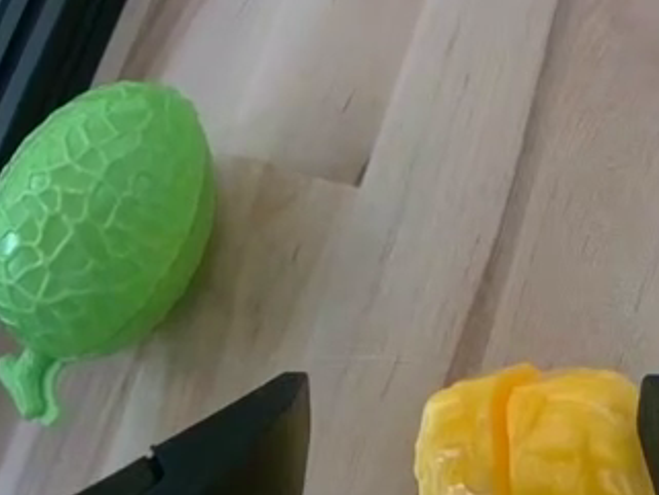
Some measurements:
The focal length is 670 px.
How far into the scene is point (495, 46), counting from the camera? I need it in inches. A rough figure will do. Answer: 7
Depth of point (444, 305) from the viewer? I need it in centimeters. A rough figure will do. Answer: 16
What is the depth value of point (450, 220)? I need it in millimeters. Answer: 168
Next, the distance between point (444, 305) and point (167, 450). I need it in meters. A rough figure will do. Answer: 0.10
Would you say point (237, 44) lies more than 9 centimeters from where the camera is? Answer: yes
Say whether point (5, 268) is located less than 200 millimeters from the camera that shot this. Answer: yes
